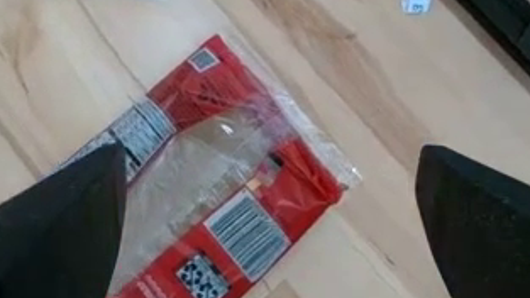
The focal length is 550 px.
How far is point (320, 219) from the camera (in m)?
0.284
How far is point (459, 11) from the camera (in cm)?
32.3
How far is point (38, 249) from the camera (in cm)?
6.9
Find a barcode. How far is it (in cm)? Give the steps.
Location: (253, 239)
Edge pixels: (224, 203), (272, 263)
Size in the image = √((272 − 224)² + (263 − 203)²) = 77 px
Physical size ≈ 3.7 cm
Depth = focal length × physical size ÷ size in the image = 550 × 3.7 ÷ 77 = 26.4 cm
